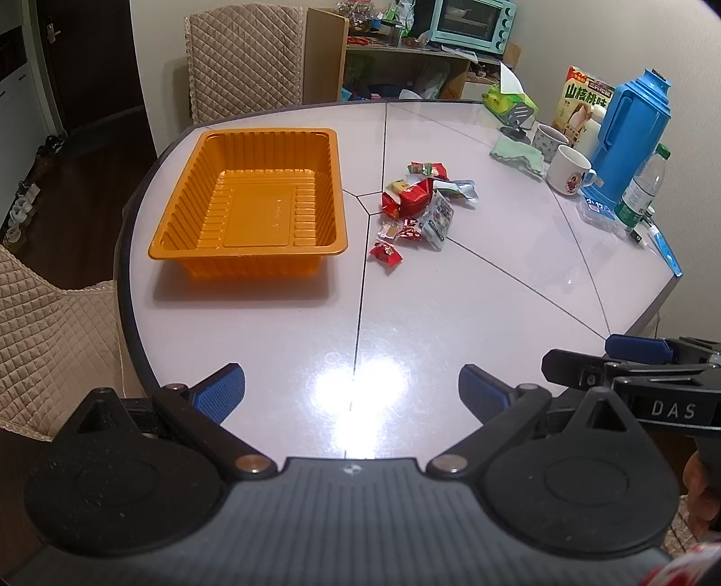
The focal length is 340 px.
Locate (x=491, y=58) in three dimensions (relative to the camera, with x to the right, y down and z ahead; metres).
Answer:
(0.661, -1.064, 1.218)

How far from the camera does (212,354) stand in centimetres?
32.8

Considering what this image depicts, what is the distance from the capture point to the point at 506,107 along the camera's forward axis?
75.6 cm

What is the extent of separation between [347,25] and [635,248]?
107.8 cm

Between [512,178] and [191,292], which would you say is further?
[512,178]

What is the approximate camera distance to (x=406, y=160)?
1.921 feet

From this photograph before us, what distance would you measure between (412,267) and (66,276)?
1624 millimetres

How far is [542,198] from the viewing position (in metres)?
0.578

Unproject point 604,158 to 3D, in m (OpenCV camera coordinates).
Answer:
(0.560, -0.278, 0.548)

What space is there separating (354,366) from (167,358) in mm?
202

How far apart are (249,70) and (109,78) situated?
200.6 centimetres

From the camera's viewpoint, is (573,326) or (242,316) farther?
(573,326)

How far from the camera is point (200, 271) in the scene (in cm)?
37.0

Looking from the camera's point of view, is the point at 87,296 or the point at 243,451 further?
the point at 87,296

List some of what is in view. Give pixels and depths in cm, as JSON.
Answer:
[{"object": "table", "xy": [451, 316], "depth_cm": 38.9}, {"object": "tray", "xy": [253, 199], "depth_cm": 47.2}]

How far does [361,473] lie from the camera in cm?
5.7

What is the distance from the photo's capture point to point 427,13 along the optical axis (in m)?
1.040

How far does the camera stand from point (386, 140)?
62.5 cm
